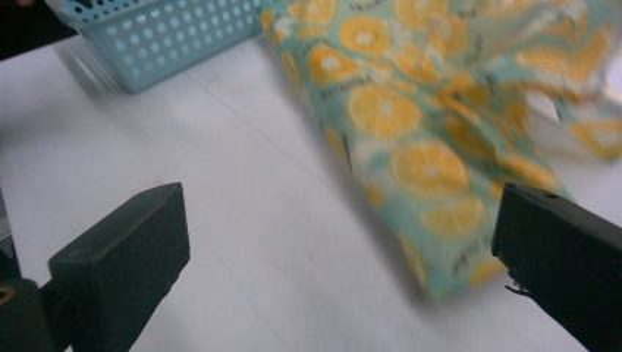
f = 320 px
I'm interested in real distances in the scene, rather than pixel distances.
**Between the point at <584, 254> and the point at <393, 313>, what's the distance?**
That's roughly 5.0 inches.

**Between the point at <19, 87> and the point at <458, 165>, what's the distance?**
That's roughly 19.4 inches.

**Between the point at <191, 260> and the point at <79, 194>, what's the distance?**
That's roughly 5.1 inches.

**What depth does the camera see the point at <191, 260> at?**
Around 8.3 inches.

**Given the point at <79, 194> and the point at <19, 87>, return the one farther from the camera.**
That would be the point at <19, 87>.

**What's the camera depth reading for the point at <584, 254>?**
2.5 inches or so.

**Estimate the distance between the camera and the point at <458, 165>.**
That's 7.6 inches.

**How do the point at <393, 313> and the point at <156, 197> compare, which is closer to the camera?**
That would be the point at <156, 197>.

